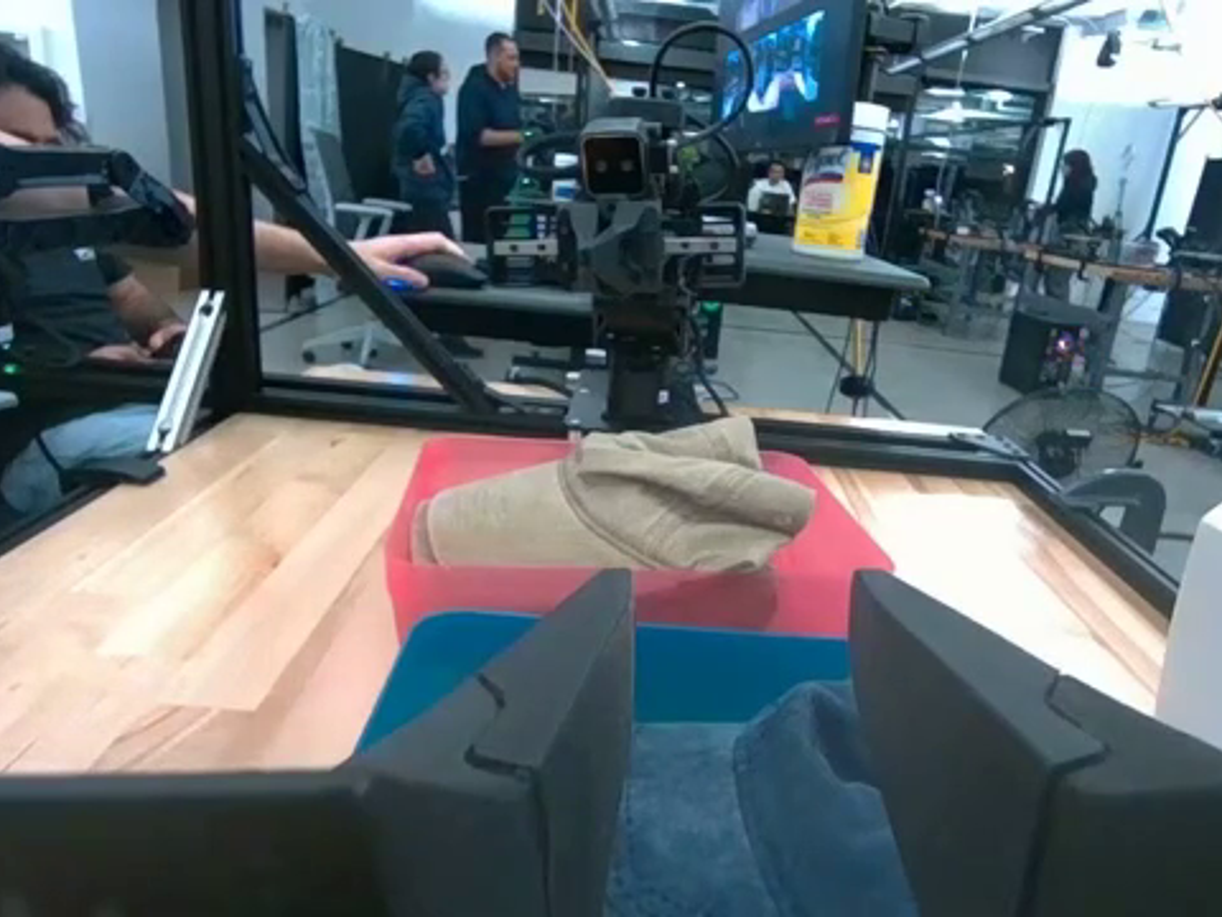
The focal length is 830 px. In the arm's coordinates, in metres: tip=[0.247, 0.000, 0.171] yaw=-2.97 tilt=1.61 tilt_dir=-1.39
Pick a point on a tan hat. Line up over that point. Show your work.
Tan hat: pixel (663, 500)
Where the gripper would land: below the picture
Error right in the picture ~ -0.004 m
Error up in the picture ~ 0.310 m
Picture right, in the arm's axes = (cos(yaw), sin(yaw)) = (cos(-2.97), sin(-2.97)) = (-0.985, -0.171)
Picture up, in the arm's axes = (-sin(yaw), cos(yaw)) = (0.171, -0.985)
Move = error right * picture right + error up * picture up = -0.004 * (-0.985, -0.171) + 0.310 * (0.171, -0.985) = (0.057, -0.305) m
Goal = tip + move = (0.247, 0.000) + (0.057, -0.305) = (0.304, -0.305) m
Length of the move = sqrt(0.057**2 + (-0.305)**2) = 0.310 m
Lined up to begin with (within 0.02 m)? 0.310 >= 0.02, so no
